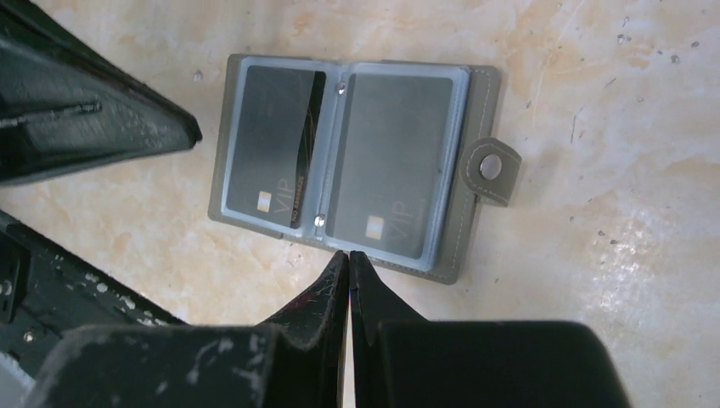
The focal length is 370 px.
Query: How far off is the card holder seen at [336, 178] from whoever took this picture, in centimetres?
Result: 19.2 centimetres.
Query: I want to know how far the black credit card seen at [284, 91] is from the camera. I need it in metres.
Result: 0.204 metres.
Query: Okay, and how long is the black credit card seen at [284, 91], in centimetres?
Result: 8.4 centimetres.
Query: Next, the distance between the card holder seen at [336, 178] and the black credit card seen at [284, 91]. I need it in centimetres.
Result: 5.9 centimetres.
